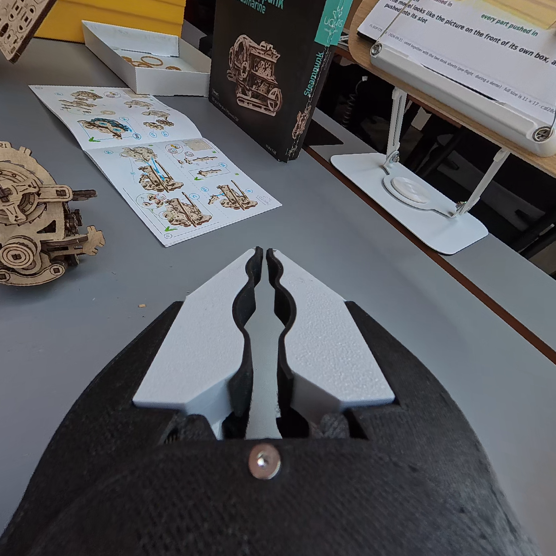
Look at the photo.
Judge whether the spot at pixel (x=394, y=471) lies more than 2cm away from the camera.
yes
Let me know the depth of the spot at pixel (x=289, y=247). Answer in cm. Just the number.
26.0
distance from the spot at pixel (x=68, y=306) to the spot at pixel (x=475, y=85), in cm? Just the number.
38.5
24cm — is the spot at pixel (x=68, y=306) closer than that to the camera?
yes
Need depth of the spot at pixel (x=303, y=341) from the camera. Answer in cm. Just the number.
8.1
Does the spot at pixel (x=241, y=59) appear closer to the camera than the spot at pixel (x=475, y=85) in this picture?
no
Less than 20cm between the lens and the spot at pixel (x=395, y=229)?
no
